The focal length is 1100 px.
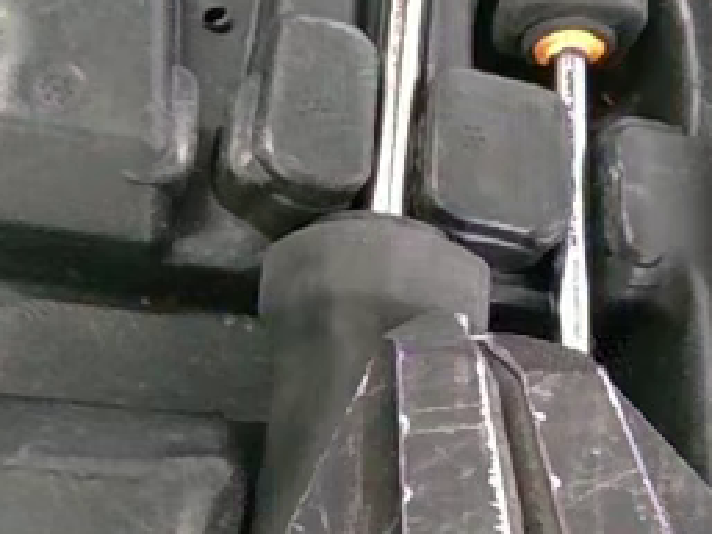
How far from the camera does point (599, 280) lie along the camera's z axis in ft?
0.417

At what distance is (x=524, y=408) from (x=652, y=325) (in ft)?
0.177

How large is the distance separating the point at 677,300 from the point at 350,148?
0.137ft

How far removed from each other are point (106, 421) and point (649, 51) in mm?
80

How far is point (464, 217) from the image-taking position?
12.0 centimetres

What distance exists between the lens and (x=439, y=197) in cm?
12.0

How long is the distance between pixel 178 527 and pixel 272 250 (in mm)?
30

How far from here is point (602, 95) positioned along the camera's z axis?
140mm

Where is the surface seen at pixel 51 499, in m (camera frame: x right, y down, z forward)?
(-0.028, 0.021, 0.101)

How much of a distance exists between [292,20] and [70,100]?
0.085 ft

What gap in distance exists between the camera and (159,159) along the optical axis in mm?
114

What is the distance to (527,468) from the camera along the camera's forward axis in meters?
0.073

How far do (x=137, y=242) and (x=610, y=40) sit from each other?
0.063 meters

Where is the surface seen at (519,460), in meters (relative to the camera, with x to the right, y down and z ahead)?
(0.011, 0.013, 0.075)

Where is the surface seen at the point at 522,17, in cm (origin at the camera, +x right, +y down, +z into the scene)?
(2.1, -3.0, 13.6)

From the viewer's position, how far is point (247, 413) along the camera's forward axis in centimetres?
12.5

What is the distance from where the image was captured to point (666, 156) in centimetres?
13.0

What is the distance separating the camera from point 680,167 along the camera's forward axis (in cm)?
13.0
